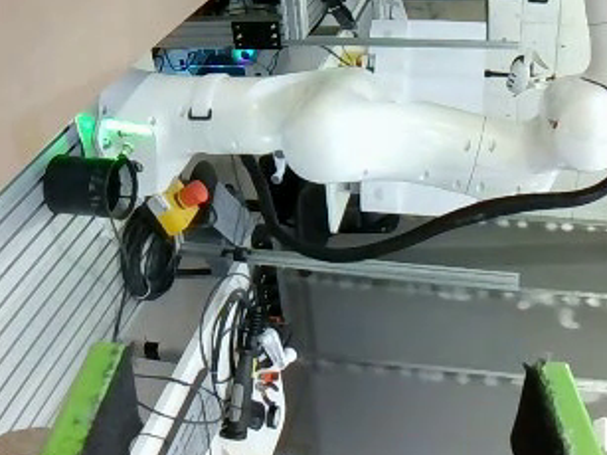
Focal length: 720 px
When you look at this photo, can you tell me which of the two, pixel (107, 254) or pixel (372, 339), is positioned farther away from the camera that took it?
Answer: Pixel (372, 339), by depth.
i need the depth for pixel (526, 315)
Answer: About 348cm.
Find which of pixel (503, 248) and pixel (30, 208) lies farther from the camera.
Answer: Probably pixel (503, 248).
